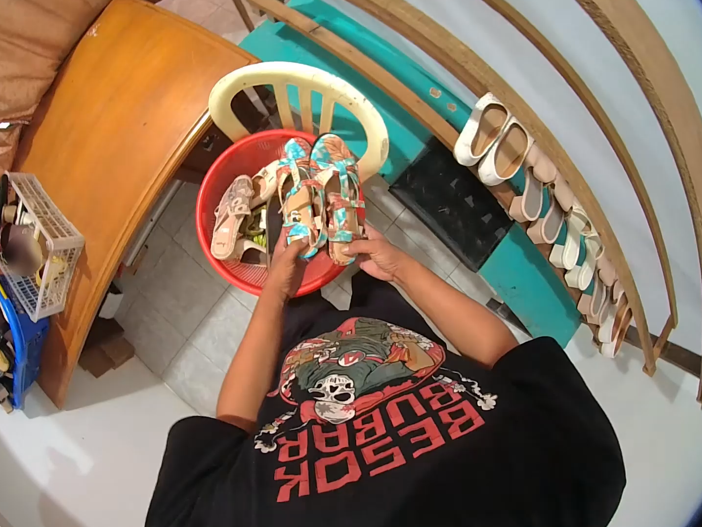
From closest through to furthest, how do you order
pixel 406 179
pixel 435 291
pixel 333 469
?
pixel 333 469, pixel 435 291, pixel 406 179

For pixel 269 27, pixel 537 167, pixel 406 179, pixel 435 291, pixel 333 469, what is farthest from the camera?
pixel 406 179

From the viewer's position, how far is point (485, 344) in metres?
0.416

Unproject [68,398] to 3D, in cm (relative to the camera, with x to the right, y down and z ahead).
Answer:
(-120.0, 62.3, 76.9)

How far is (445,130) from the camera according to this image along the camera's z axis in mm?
590

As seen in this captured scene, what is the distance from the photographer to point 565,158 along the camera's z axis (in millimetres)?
382

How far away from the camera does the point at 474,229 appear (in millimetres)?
1051

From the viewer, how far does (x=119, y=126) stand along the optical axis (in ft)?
1.866

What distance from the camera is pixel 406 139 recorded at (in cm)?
77.0

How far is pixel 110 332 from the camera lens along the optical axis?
1350 mm

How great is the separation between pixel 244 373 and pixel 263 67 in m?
0.589

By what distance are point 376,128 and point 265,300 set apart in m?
0.397

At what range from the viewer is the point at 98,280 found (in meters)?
0.645

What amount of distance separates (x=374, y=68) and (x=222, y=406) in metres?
0.717

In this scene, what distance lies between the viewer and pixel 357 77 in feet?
2.413

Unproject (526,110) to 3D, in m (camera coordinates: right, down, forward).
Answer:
(0.283, -0.230, 0.367)

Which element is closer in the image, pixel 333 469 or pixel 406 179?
pixel 333 469

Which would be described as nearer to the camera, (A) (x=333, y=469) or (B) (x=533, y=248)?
(A) (x=333, y=469)

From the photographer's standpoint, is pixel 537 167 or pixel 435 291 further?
pixel 537 167

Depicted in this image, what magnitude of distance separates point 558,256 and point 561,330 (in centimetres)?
45.8

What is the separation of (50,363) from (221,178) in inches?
39.65

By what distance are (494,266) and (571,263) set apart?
28.6 cm

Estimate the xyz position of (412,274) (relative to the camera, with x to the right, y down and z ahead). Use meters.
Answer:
(0.105, 0.019, 0.504)
